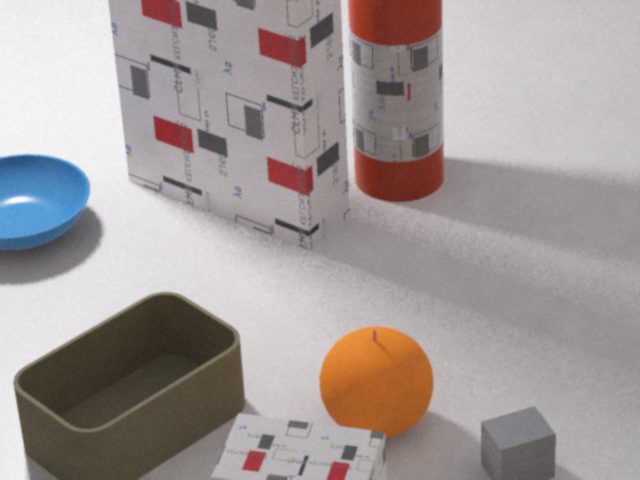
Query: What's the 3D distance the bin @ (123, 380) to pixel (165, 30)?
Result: Roughly 29 cm.
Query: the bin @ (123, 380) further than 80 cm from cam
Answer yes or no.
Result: Yes.
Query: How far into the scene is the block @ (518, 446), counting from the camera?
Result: Roughly 141 cm.
